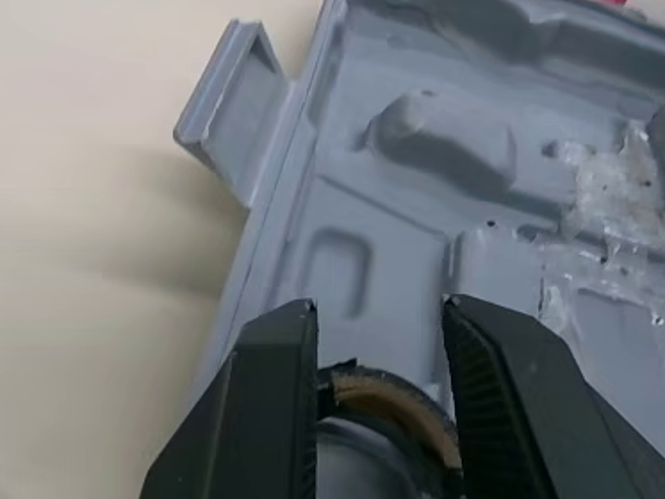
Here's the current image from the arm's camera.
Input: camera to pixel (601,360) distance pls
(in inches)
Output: Approx. 5.6 inches.
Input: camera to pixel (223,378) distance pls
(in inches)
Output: Approx. 2.9 inches.
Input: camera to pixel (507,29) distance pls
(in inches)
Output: Approx. 8.1 inches.
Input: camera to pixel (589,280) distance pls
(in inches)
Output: Approx. 6.1 inches.
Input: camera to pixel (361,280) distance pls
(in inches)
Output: Approx. 5.5 inches.
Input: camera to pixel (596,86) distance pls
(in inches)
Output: Approx. 8.2 inches.
